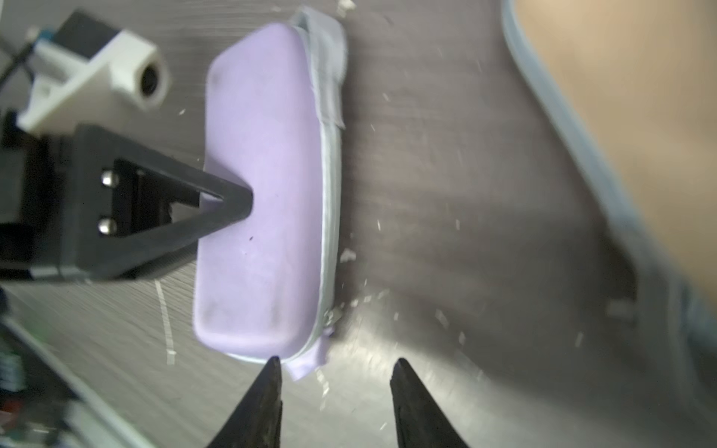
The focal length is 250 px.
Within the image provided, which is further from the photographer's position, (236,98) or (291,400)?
(291,400)

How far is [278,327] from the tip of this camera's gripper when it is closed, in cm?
4.6

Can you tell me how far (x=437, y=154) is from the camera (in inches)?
5.57

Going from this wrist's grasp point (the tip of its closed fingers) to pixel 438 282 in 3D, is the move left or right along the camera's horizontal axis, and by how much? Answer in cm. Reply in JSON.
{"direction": "right", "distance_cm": 5.1}

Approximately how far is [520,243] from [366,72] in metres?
0.128

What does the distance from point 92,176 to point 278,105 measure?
87 mm

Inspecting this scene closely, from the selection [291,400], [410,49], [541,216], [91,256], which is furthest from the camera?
[291,400]

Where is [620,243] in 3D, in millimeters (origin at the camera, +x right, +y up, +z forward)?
(119, -7, 109)

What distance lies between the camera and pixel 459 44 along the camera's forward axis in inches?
5.44

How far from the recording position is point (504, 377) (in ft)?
0.417

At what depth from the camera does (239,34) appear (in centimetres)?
19.9

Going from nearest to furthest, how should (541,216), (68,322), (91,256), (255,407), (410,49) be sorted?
(255,407)
(91,256)
(541,216)
(410,49)
(68,322)

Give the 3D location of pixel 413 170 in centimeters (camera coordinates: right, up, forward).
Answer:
(3.9, 3.0, 14.6)

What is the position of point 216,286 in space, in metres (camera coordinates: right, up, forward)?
(-0.073, -0.032, 0.142)

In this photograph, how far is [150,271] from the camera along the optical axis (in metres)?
0.130

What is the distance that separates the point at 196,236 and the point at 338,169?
0.079 metres

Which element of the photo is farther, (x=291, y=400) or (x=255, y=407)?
(x=291, y=400)

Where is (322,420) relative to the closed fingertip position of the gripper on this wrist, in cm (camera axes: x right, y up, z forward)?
(-1.6, -6.9, 7.0)

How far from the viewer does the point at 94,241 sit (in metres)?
0.102

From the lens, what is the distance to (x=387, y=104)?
0.153m

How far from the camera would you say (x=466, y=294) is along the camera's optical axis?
0.135 metres

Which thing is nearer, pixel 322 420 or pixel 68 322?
pixel 322 420

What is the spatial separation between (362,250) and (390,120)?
0.248 feet

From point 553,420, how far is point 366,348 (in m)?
0.095

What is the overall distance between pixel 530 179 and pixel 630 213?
3.7cm

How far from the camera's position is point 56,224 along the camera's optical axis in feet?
0.334

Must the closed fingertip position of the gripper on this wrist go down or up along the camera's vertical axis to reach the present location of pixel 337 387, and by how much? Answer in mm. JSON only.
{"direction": "down", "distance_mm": 47}
